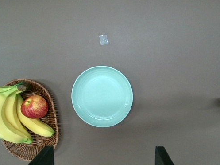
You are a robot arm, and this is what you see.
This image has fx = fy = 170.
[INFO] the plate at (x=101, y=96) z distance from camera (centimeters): 56.5
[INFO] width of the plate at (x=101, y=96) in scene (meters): 0.200
